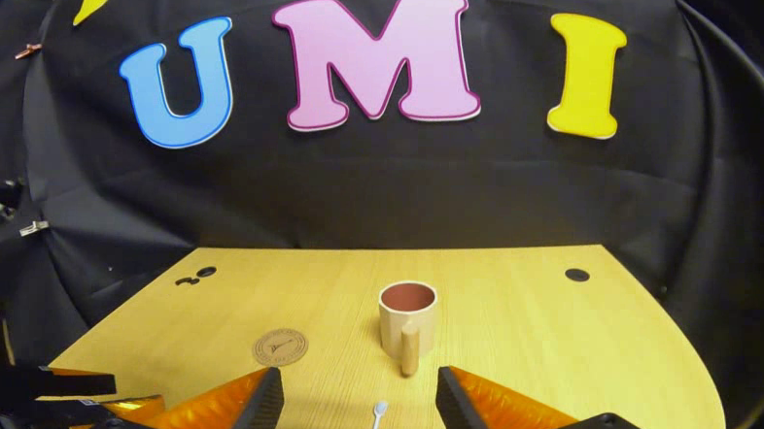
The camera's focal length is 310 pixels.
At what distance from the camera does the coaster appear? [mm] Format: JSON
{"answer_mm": 442}
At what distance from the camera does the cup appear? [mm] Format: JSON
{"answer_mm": 356}
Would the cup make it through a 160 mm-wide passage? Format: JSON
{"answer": true}
